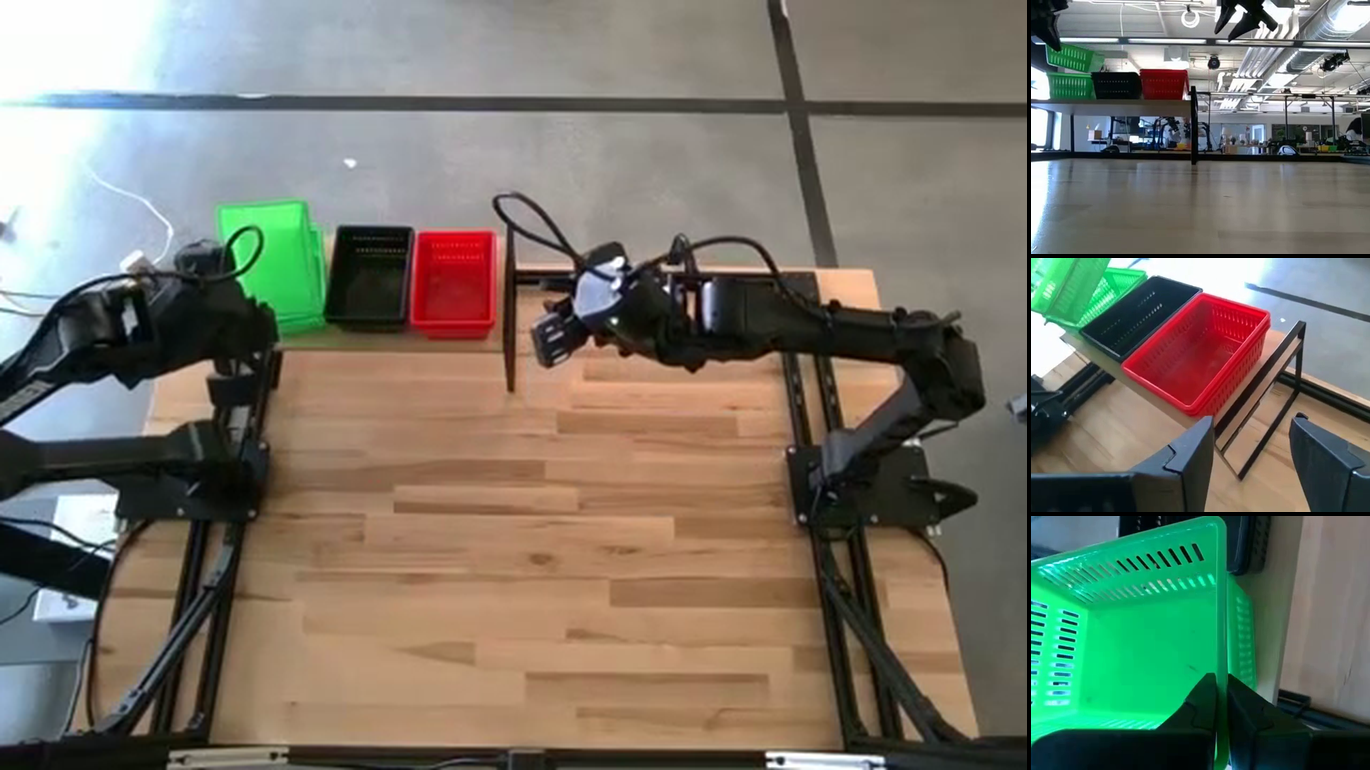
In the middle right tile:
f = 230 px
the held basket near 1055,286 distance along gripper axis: 27.8cm
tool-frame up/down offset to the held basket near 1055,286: up by 7.5cm
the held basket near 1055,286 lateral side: left
